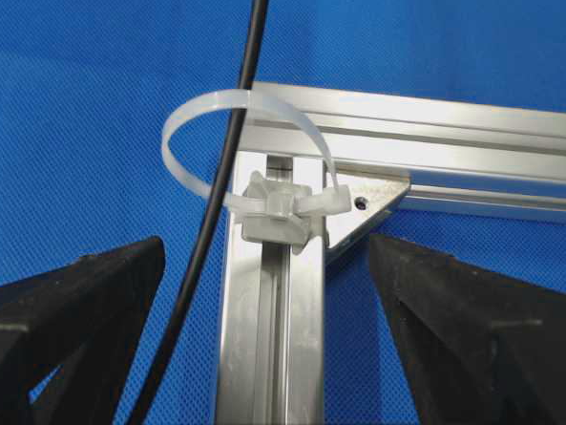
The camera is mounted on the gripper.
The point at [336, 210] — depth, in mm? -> 184 mm
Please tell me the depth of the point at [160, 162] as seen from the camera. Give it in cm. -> 22.6 cm
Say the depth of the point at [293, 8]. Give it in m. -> 0.272 m
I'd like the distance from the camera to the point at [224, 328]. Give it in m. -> 0.174 m
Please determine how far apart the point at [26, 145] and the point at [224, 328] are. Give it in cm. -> 10.6 cm
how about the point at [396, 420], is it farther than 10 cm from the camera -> Yes
